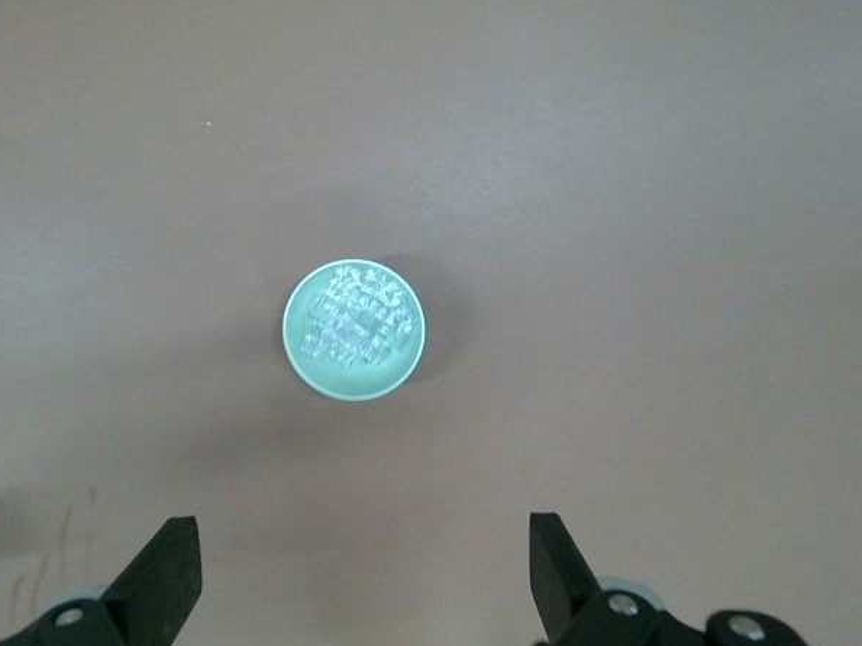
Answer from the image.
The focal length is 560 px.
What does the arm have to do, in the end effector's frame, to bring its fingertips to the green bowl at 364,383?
left: 2.3cm, then down: 4.8cm, then forward: 39.2cm

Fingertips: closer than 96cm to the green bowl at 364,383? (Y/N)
Y

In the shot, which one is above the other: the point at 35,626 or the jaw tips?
the jaw tips

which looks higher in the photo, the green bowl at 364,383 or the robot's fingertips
the green bowl at 364,383

